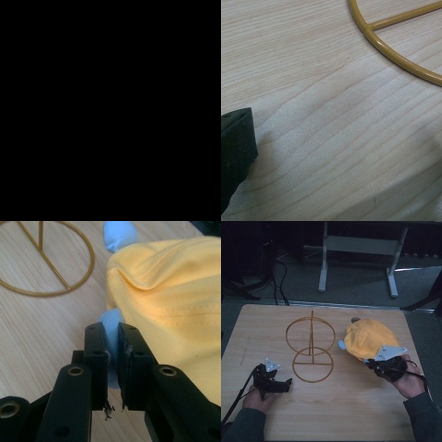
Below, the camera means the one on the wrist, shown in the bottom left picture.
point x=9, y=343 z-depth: 8.5 in.
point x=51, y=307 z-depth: 9.9 in.
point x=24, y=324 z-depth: 9.1 in.
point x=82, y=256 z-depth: 12.0 in.
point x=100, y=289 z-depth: 11.3 in.
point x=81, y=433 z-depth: 1.9 in.
